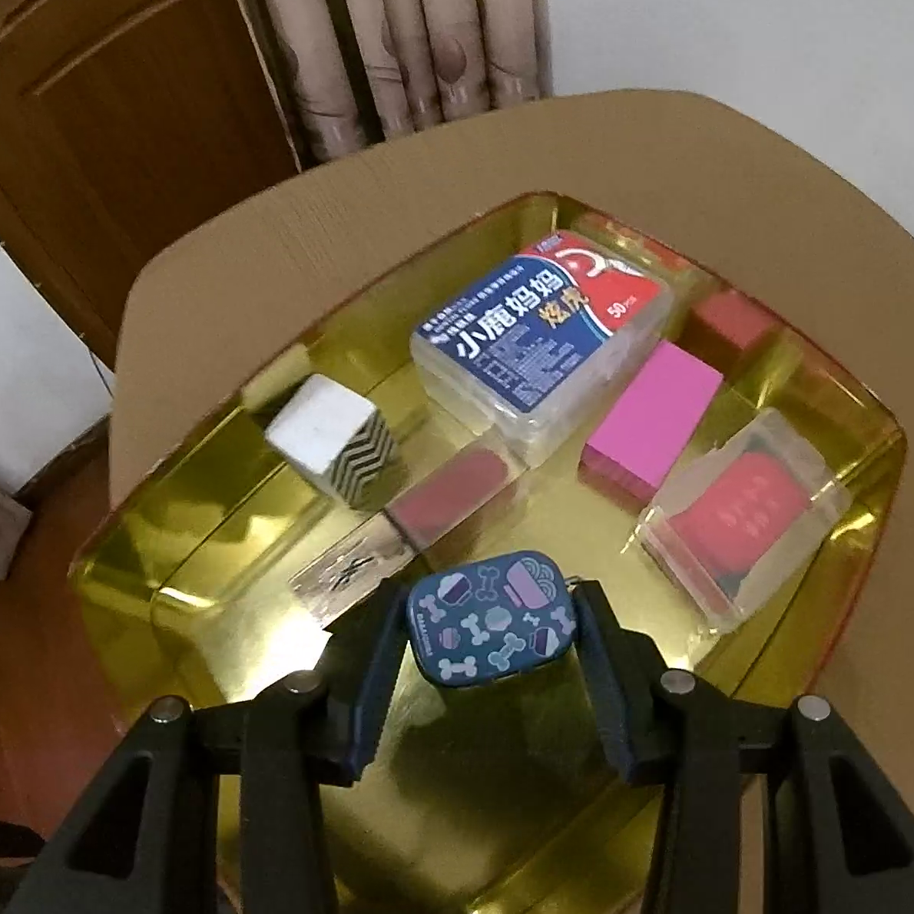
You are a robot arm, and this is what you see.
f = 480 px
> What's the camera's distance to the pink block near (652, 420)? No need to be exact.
0.16 metres, roughly.
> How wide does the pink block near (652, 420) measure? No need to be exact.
I'd say 0.03 metres.
